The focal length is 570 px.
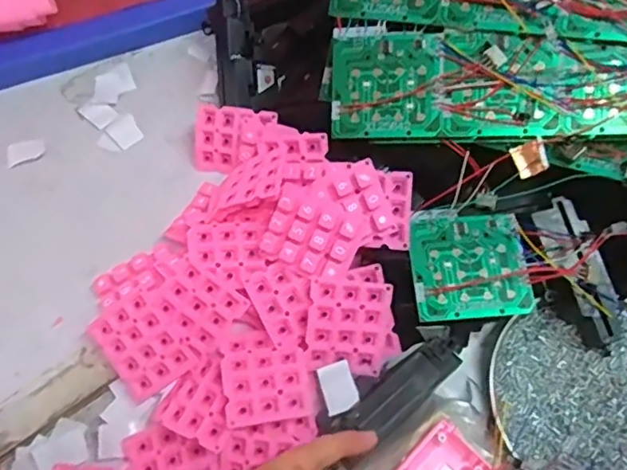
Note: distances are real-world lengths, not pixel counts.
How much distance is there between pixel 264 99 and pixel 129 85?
123 millimetres

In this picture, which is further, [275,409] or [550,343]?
[550,343]

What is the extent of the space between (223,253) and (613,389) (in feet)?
0.859

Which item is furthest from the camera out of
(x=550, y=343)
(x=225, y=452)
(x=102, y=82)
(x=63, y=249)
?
(x=102, y=82)

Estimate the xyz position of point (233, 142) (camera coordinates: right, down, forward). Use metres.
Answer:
(-0.059, -0.069, 0.425)

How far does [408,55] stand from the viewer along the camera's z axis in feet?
1.242

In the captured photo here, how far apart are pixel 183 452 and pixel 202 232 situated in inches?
5.42

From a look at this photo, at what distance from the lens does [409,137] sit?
1.250 ft

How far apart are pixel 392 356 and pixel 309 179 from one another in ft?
0.415

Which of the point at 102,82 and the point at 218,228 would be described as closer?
the point at 218,228

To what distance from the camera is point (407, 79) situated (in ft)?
1.239

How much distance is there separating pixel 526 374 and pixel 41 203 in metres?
0.368

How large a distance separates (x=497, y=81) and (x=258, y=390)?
0.244 m

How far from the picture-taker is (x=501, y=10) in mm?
362

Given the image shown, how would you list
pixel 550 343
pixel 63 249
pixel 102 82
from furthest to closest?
pixel 102 82
pixel 63 249
pixel 550 343

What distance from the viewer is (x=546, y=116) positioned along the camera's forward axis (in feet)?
1.184

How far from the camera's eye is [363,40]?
385mm

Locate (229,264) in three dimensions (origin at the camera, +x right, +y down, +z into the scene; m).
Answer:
(-0.055, 0.019, 0.372)

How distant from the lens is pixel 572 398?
1.196 ft

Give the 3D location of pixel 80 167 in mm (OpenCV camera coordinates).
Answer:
(-182, -53, 448)

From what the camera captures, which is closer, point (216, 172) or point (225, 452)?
point (225, 452)

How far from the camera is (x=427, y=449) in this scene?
329 millimetres

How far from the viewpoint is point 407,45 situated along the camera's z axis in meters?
0.379
